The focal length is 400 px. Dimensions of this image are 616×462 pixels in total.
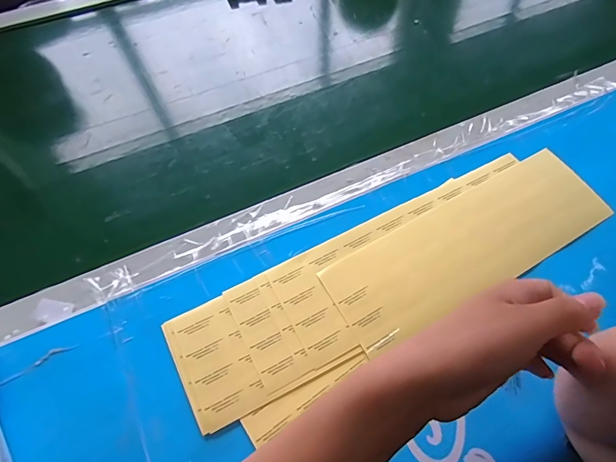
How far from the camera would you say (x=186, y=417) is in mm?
325

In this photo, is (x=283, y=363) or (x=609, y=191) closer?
(x=283, y=363)

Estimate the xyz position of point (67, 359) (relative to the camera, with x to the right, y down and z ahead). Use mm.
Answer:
(-196, 106, 350)

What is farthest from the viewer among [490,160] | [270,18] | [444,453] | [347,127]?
[270,18]

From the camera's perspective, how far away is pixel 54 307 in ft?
1.26

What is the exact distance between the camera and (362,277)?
367 millimetres

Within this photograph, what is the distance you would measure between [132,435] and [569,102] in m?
0.58

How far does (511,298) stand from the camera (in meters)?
0.22

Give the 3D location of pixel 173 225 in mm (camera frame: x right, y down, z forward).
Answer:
(-138, -6, 432)

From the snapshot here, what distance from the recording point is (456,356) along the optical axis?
192 mm

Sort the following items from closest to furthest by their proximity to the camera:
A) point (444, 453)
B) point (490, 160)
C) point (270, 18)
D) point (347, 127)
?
point (444, 453) → point (490, 160) → point (347, 127) → point (270, 18)

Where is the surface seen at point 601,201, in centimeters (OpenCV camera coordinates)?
(30.9, -3.1, 39.6)

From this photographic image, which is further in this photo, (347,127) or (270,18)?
(270,18)

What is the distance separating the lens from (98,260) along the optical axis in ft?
1.36

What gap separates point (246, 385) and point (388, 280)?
0.15m

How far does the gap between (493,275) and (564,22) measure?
460 millimetres

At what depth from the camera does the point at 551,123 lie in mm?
448

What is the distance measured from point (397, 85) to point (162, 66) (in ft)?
0.99

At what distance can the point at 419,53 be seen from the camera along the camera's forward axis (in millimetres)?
518

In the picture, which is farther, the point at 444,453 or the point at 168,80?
the point at 168,80

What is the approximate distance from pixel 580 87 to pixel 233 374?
1.737ft

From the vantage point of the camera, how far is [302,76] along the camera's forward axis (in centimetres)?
52.1

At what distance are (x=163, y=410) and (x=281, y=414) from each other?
9.3 cm
